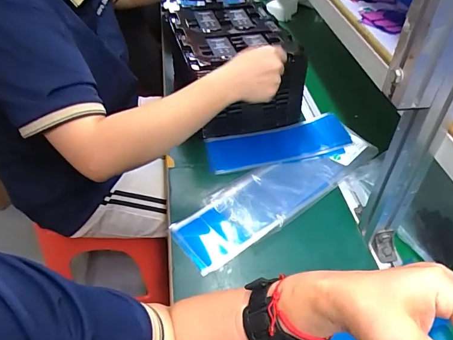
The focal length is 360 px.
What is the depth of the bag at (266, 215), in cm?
61.2
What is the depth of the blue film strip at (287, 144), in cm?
71.2
